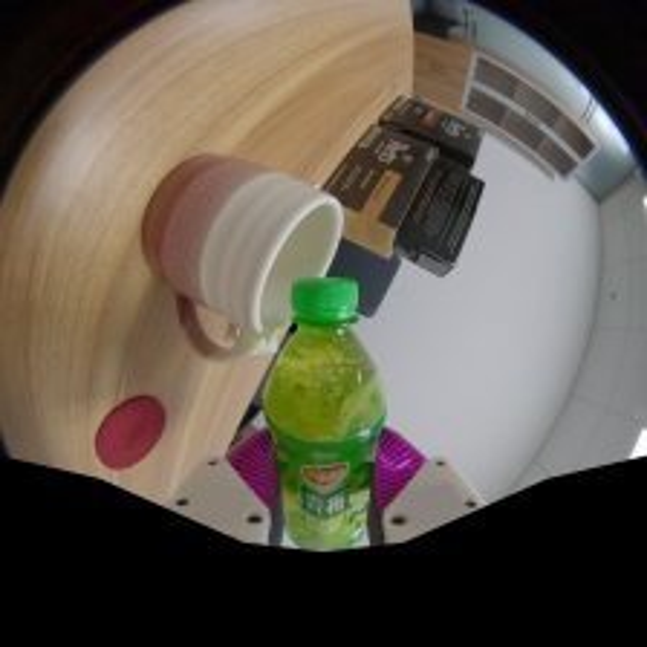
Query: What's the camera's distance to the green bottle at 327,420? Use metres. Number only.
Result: 0.090
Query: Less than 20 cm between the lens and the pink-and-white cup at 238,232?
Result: Yes
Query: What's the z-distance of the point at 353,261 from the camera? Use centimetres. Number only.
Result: 120.5
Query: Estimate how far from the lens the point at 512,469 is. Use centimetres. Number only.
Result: 119.7
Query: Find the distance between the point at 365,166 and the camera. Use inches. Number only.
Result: 9.7
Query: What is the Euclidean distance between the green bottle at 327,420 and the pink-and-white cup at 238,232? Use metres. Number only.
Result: 0.077
